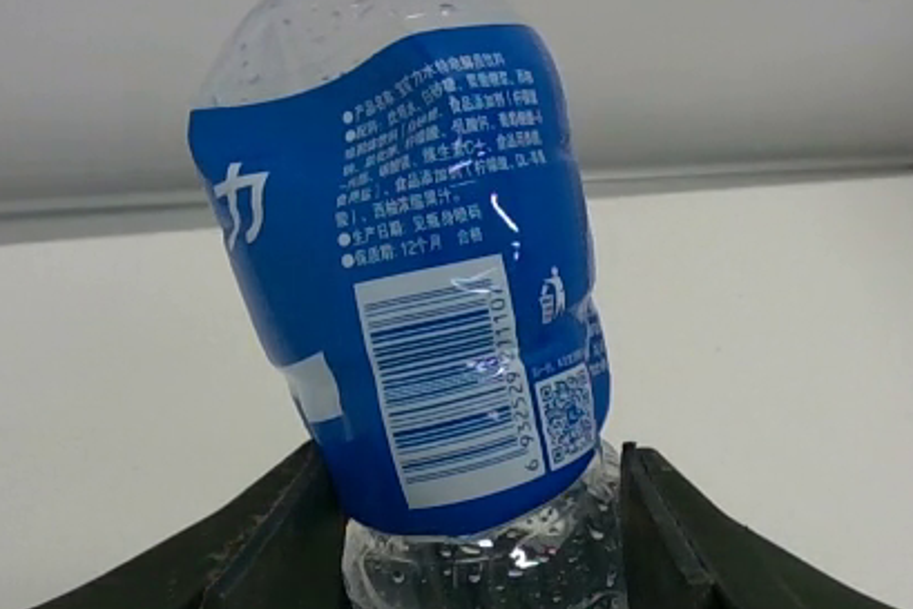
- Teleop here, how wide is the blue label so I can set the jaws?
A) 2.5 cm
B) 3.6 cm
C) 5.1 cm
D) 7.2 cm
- C) 5.1 cm
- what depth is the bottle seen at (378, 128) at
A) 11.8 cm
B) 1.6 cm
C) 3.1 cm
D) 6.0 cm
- A) 11.8 cm
